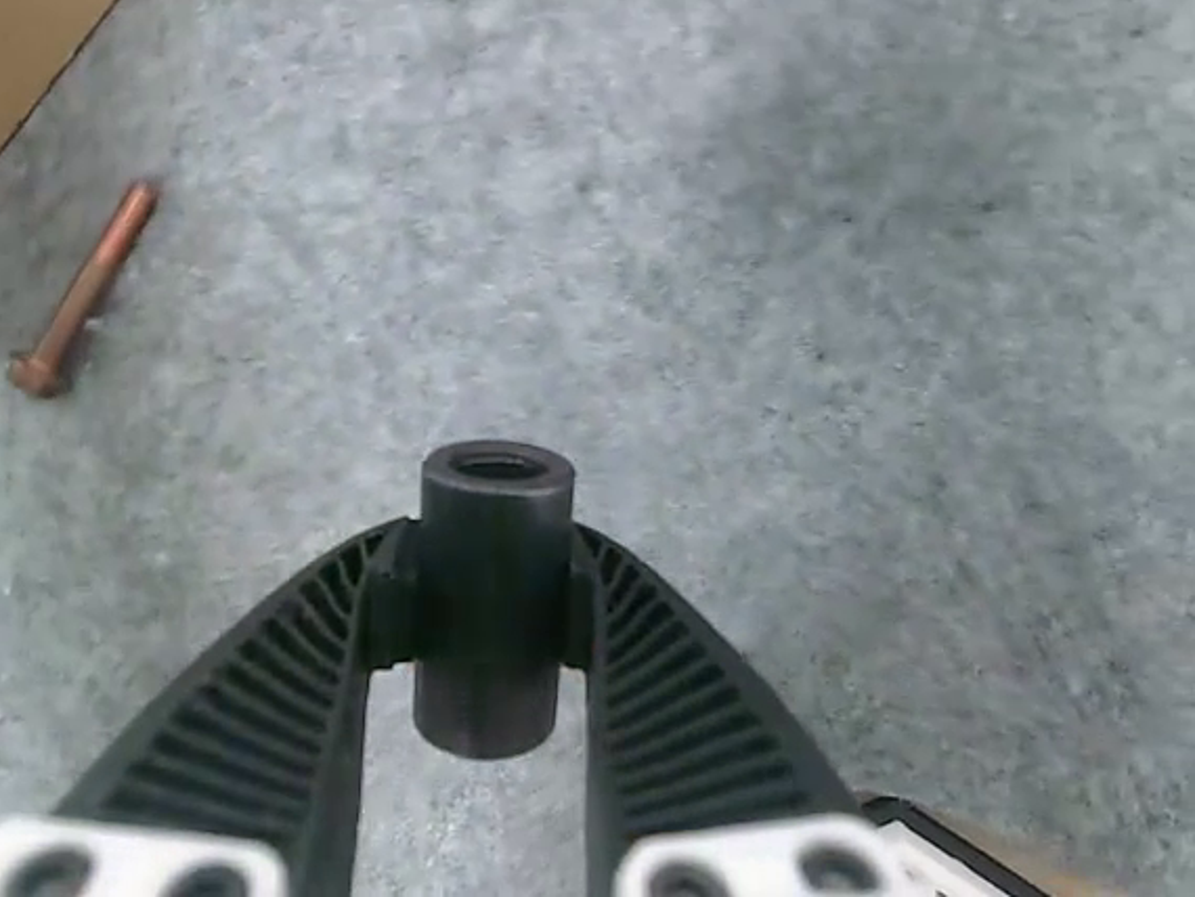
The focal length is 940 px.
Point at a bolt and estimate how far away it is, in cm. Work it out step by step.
Location: (80, 292)
Opposite edges: (26, 393), (136, 181)
Size in the image = √((136 − 26)² + (393 − 181)²) = 239 px
True size ≈ 7.5 cm
Depth = focal length × true size / size in the image = 940 × 7.5 / 239 = 29.5 cm
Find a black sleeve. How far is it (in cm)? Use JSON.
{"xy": [493, 606], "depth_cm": 11.9}
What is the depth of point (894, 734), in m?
0.24
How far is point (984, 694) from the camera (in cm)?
24.0
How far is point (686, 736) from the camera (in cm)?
9.1
